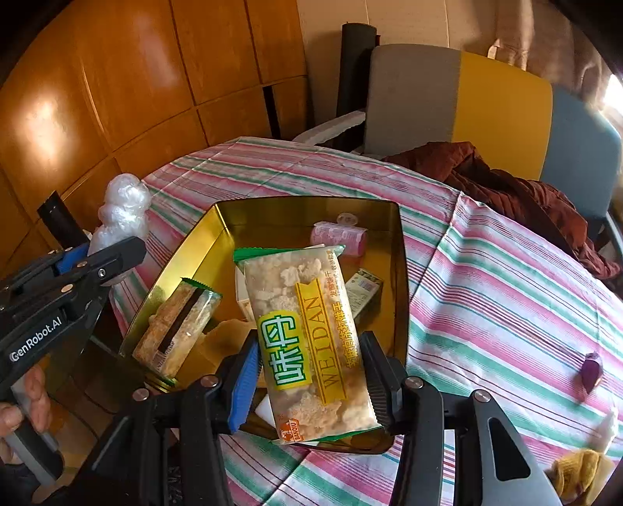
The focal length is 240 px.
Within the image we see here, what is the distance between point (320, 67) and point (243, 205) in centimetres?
126.4

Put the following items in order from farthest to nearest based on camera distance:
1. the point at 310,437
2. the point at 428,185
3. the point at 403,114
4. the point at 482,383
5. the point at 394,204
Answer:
the point at 403,114
the point at 428,185
the point at 394,204
the point at 482,383
the point at 310,437

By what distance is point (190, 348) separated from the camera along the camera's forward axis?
0.628 feet

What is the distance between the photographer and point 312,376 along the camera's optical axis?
0.322 feet

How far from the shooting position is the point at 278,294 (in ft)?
0.366

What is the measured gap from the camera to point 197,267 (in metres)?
0.322

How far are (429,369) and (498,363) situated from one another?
8.6 centimetres

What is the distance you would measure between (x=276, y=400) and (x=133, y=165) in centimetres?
92.6

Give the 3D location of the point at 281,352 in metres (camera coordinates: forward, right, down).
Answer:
(0.102, -0.013, 0.035)

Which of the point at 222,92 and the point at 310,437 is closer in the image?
the point at 310,437

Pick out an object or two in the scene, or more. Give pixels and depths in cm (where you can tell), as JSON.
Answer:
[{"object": "pink-and-green striped cloth", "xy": [487, 273], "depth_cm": 25.5}, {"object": "pink pack", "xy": [339, 236], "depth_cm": 27.9}, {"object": "rice-cracker snack packet", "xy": [308, 335], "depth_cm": 10.5}, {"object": "yellow cloth", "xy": [580, 471]}, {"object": "maroon garment", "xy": [506, 187], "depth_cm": 38.0}, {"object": "tin", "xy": [401, 273]}]

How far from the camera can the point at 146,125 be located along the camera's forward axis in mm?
585

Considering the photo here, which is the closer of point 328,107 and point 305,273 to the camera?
point 305,273

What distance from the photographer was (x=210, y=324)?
0.853 feet

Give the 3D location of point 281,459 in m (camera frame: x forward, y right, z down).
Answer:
(0.159, -0.025, 0.160)

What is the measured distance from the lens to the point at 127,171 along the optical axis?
2.004 ft

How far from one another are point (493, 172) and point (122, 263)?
655 mm

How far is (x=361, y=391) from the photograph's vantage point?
0.317ft
